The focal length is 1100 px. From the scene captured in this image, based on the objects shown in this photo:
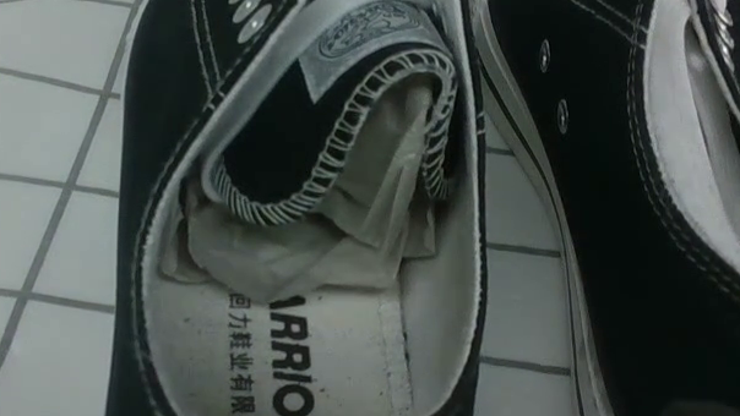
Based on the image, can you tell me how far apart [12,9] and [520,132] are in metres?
0.16

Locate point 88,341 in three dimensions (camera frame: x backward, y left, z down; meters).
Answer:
(-0.261, 0.067, 0.032)

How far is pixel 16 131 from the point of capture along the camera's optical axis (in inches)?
12.12

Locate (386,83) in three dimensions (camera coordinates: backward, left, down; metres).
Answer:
(-0.215, -0.003, -0.024)

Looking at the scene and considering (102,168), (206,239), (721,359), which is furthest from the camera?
(102,168)

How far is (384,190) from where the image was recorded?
0.23 metres

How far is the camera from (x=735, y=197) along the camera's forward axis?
0.23 m

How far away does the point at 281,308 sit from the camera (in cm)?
24.4

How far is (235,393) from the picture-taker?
0.751 ft

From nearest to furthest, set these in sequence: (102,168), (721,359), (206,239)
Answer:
(721,359), (206,239), (102,168)

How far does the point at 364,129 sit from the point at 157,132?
0.149 ft

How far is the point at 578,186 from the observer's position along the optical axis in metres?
0.26

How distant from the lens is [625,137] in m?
0.24

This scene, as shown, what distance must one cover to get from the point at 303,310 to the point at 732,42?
11.7 centimetres

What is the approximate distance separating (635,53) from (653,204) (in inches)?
1.76

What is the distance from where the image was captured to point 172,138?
22.2cm

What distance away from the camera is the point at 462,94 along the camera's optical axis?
0.22 m

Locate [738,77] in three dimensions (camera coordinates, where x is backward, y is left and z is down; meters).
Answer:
(-0.254, -0.083, -0.029)

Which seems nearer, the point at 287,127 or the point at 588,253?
the point at 287,127

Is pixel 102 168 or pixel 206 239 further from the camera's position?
pixel 102 168

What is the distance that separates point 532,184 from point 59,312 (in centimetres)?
13.6

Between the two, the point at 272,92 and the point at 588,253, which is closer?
the point at 272,92

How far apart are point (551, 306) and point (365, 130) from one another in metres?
0.09
